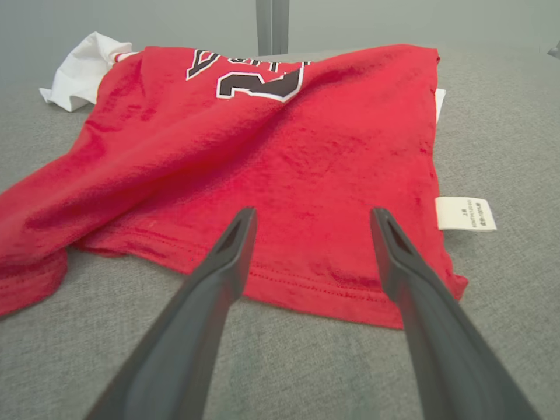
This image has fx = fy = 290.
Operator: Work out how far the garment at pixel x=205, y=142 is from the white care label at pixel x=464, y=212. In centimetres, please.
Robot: Around 16.3 cm.
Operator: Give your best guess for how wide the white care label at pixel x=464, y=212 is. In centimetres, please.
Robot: Around 3.2 cm.
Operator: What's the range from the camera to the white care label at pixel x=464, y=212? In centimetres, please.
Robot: Around 17.4 cm.
